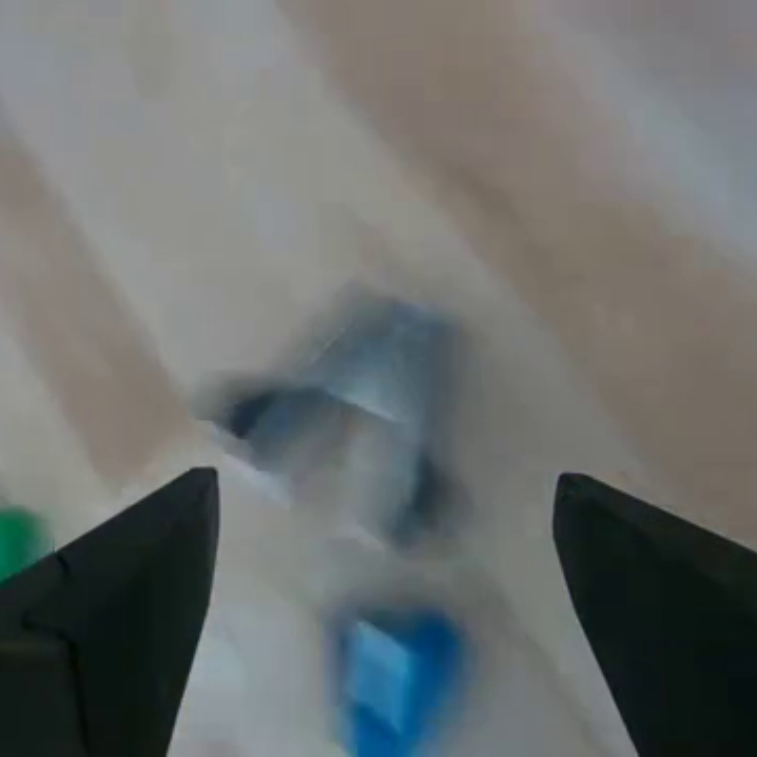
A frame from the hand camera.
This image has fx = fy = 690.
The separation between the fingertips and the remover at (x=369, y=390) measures 1.9 in.
